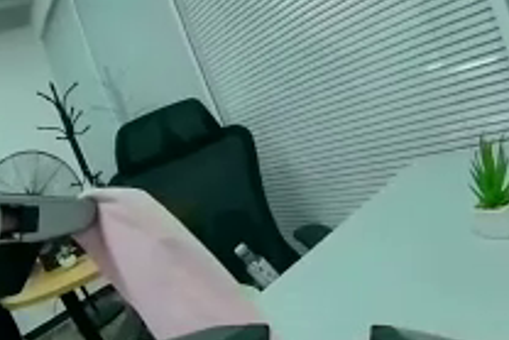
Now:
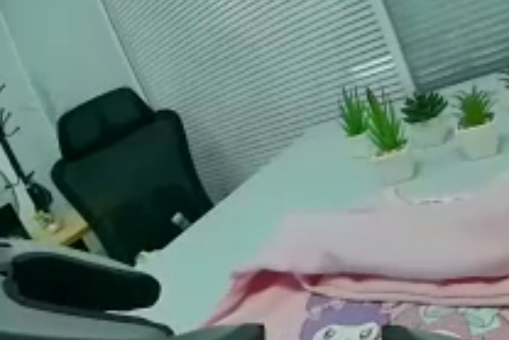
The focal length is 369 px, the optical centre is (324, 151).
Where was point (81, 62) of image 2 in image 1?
[153, 67]
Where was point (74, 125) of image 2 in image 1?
[134, 138]
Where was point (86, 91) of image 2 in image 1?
[153, 100]
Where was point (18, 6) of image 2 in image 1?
[93, 6]
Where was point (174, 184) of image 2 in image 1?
[241, 209]
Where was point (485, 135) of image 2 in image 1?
out of view
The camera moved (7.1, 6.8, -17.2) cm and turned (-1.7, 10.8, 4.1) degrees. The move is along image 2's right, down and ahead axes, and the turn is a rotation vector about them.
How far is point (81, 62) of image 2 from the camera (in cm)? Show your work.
Same point in image 1: (153, 67)
Lens distortion: too large to triangulate
Depth by eye ≈ 165.1 cm
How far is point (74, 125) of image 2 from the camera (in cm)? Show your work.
Same point in image 1: (134, 138)
Lens distortion: too large to triangulate
Depth by eye ≈ 115.0 cm
